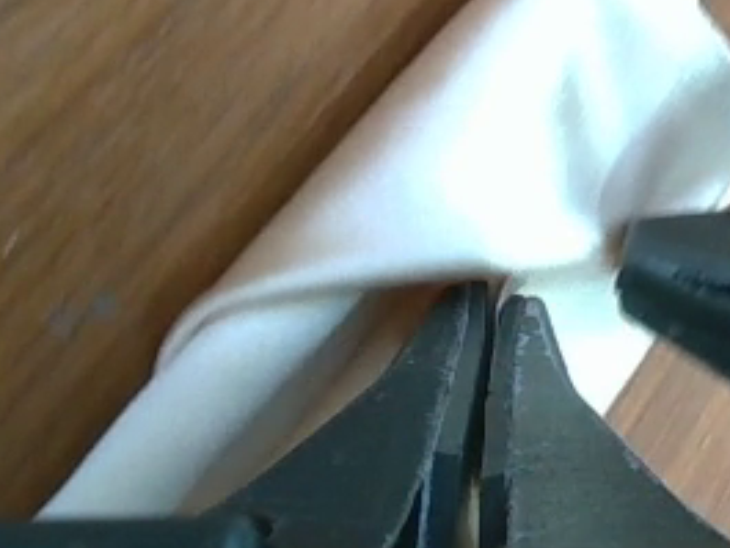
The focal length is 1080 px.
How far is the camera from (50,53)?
0.381 ft

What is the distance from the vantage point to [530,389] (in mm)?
104

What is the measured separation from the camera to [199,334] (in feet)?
0.454

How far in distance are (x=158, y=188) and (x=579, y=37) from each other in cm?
6.1

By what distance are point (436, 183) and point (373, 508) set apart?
0.226 feet

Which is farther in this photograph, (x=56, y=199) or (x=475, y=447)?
(x=56, y=199)

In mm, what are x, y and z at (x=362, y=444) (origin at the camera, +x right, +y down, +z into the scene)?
(0, 14, 93)

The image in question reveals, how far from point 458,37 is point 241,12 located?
0.033 m

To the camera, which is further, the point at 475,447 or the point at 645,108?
the point at 645,108

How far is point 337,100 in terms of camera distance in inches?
5.80

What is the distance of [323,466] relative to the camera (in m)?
0.089

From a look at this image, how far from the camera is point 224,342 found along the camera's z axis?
0.138 m

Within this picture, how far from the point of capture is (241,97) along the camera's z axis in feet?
0.446

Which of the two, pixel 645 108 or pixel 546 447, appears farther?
pixel 645 108

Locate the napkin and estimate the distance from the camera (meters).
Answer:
(560, 114), 0.148 meters

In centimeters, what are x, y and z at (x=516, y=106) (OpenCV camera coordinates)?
(2.1, -2.3, 14.6)

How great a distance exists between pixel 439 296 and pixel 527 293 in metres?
0.016

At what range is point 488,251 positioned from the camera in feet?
0.468
